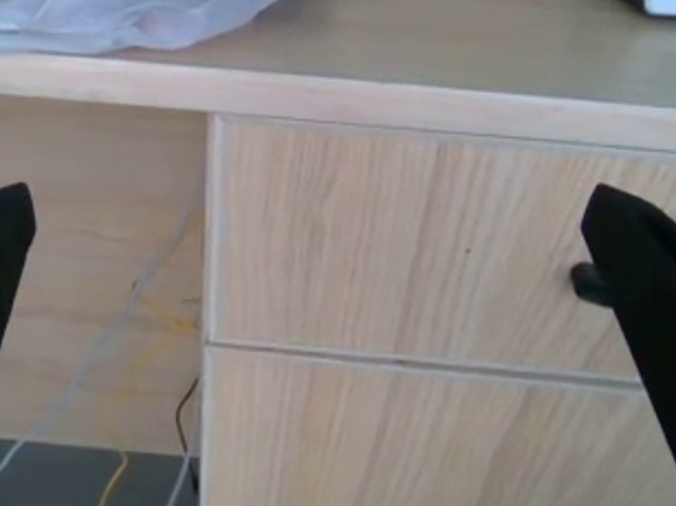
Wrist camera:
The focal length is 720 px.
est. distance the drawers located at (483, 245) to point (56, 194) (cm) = 63.9
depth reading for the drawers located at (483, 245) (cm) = 30.5
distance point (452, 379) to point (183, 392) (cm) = 72.2
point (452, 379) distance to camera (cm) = 35.5
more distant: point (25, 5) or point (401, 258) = point (401, 258)
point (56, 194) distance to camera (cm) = 80.6
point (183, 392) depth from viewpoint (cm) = 100.8
